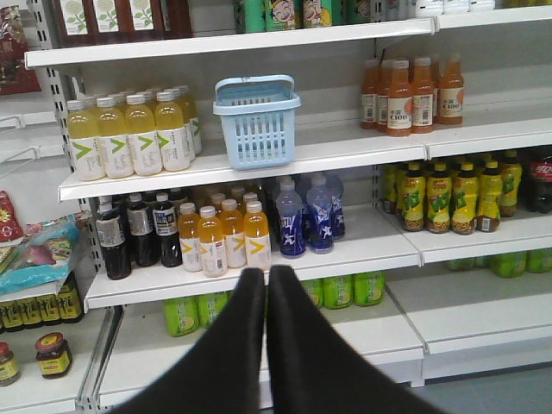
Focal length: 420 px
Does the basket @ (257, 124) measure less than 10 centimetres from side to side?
No.
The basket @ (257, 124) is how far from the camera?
865 millimetres.
